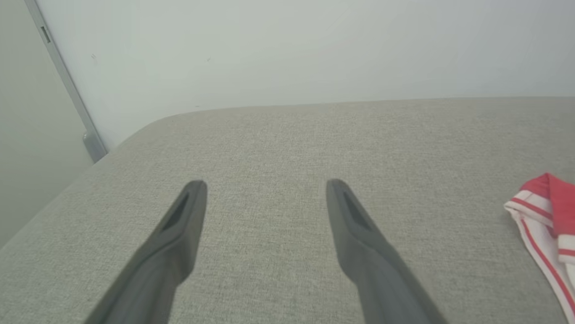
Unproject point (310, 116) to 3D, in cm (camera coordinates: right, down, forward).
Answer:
(3.5, -6.8, 44.9)

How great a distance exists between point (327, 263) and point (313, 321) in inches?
1.71

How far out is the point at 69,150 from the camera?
0.799m

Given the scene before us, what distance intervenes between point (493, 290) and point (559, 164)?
16.9cm

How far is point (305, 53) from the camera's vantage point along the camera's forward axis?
64.1cm

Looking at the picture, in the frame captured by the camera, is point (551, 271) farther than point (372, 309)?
Yes

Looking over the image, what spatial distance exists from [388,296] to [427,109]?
0.408 meters

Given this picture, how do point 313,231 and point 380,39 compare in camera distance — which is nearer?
point 313,231

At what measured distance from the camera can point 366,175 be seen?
29.7cm

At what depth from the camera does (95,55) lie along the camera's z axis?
2.437 ft

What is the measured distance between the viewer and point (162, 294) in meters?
0.071

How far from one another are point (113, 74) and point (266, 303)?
2.568 feet

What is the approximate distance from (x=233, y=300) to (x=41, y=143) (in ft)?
2.555

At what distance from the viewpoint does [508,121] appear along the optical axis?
35.7 cm

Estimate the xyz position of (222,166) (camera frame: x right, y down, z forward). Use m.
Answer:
(-0.075, 0.005, 0.349)

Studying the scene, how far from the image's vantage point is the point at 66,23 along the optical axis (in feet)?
2.323

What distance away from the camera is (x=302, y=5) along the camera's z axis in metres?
0.593

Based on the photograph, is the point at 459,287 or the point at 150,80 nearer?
the point at 459,287

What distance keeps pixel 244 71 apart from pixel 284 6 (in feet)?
0.539

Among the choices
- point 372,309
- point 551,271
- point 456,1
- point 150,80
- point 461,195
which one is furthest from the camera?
point 150,80

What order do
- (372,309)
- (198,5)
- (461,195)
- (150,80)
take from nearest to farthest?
(372,309), (461,195), (198,5), (150,80)

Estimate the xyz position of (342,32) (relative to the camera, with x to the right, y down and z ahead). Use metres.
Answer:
(0.111, -0.259, 0.607)

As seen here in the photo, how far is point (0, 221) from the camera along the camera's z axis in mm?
616
